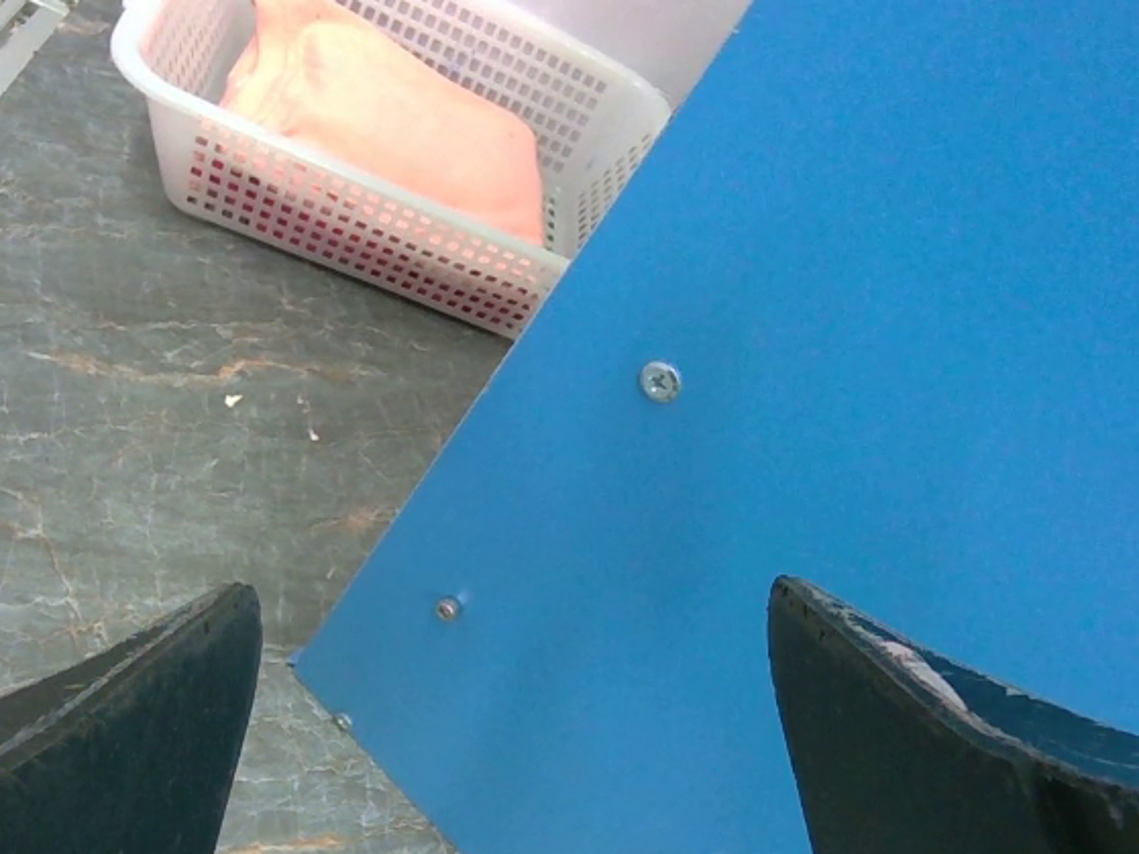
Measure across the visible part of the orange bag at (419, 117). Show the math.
Actual size ≈ 20.9 cm
Edge pixels: (251, 44), (539, 169)
Size in the image = sqrt((539 - 251)^2 + (169 - 44)^2) = 314 px
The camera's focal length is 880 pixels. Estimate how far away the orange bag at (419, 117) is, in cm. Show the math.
Distance = focal length * actual size / size in the image = 880 * 20.9 / 314 = 58.6 cm
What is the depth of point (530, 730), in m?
0.326
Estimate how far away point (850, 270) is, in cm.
17.7
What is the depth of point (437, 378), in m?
0.563
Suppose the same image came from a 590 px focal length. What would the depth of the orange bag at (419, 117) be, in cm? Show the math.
Distance = focal length * actual size / size in the image = 590 * 20.9 / 314 = 39.3 cm
